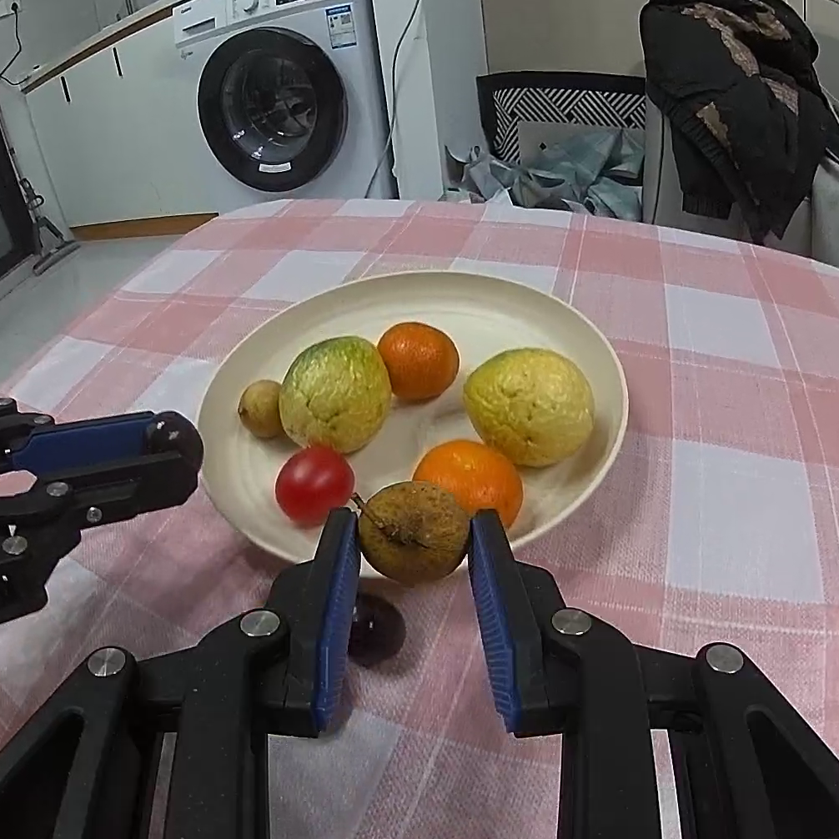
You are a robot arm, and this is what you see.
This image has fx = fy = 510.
First claim: the brown rough-skinned fruit located at (413, 526) is nearer the camera than the red tomato located at (315, 481). Second claim: the red tomato located at (315, 481) is nearer the camera than the brown rough-skinned fruit located at (413, 526). Which is false, the second claim or the first claim? -> The second claim.
Switching sharp focus from the brown rough-skinned fruit located at (413, 526) to the red tomato located at (315, 481), should the focus distance move farther or nearer? -> Farther.
